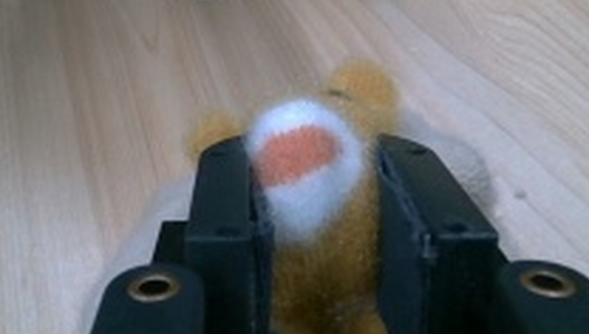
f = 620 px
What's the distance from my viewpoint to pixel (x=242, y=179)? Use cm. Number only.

8.8

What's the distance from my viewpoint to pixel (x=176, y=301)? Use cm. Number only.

6.7

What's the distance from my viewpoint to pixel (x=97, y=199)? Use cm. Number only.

24.0

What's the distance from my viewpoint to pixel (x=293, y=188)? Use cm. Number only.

8.9

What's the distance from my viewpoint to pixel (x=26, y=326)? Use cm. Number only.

21.2

